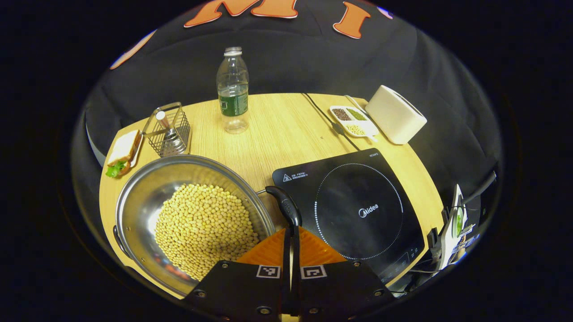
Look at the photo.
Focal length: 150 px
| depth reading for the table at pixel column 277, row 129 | 330 millimeters |
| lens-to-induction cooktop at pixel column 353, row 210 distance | 185 millimeters |
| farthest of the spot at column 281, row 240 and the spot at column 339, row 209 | the spot at column 339, row 209 |
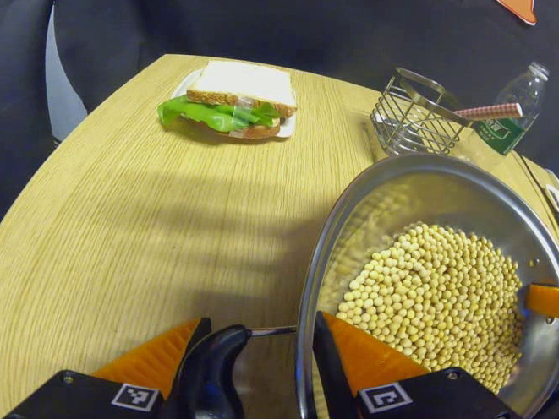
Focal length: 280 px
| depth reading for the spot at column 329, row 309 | 157 millimeters |
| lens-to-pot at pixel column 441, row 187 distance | 177 millimeters |
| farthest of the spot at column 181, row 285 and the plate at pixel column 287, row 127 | the plate at pixel column 287, row 127 |
